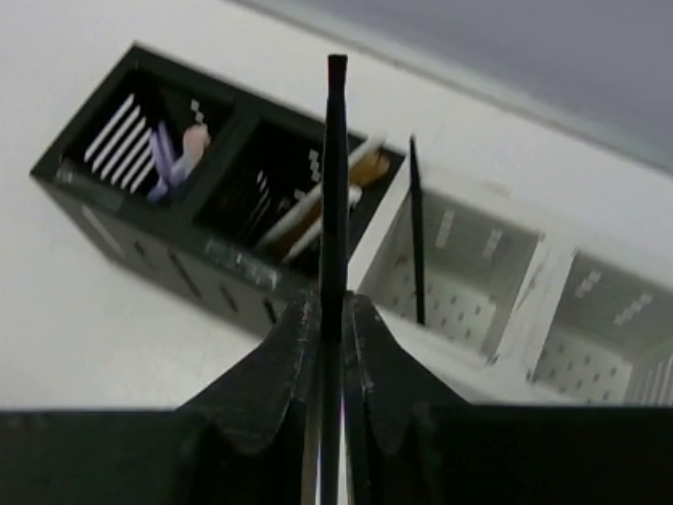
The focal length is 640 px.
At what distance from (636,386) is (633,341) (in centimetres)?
2.9

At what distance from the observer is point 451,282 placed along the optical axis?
0.430 m

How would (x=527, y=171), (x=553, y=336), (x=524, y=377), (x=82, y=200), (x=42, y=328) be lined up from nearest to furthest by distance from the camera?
(x=524, y=377) → (x=82, y=200) → (x=553, y=336) → (x=42, y=328) → (x=527, y=171)

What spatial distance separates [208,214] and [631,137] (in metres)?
0.363

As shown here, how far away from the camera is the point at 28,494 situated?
0.032 m

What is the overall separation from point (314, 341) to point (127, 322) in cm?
36.8

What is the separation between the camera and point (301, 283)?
32.5 cm

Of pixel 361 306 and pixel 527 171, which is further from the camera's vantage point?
pixel 527 171

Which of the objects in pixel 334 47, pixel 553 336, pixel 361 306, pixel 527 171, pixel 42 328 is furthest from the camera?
pixel 334 47

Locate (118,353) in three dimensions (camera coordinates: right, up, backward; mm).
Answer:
(-152, -70, -443)

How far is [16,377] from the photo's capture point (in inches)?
17.25

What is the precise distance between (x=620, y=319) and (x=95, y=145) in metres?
0.330

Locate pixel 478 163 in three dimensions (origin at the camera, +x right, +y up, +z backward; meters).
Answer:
(0.113, 0.071, -0.500)

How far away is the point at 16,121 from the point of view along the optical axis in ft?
1.722

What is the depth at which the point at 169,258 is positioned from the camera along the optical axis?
0.362 metres

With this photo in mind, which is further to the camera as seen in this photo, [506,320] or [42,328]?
[42,328]

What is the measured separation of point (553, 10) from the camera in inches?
17.96

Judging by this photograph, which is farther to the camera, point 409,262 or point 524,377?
point 409,262

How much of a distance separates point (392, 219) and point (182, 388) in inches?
7.79

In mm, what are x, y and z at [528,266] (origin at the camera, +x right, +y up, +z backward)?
(98, -7, -326)

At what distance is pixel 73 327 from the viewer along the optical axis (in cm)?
45.2

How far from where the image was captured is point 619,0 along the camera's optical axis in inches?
16.58
